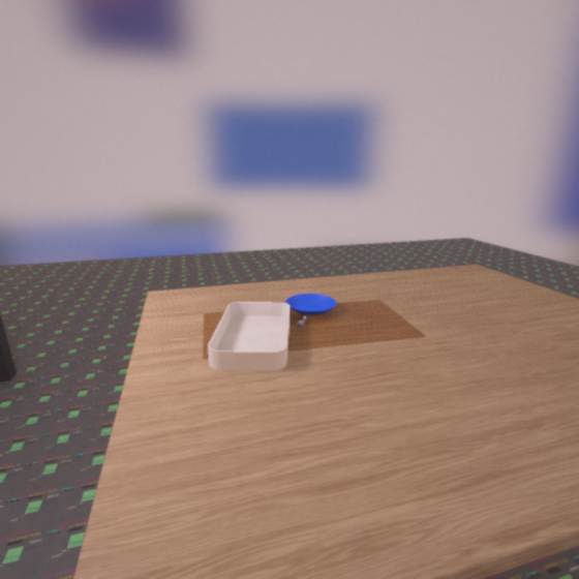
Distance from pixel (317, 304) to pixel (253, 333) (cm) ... 27.6
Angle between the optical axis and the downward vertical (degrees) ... 71
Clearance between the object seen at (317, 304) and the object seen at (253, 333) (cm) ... 1.6
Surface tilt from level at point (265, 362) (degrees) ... 90
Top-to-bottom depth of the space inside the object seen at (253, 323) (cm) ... 4.3
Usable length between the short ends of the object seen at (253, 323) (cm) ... 29.6
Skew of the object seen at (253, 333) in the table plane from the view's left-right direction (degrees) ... 88
